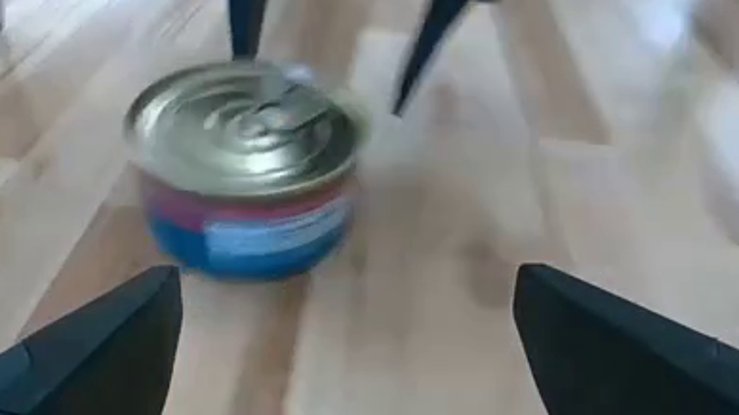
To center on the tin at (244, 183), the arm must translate left.
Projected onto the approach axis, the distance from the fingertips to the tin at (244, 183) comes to 8.5 cm.
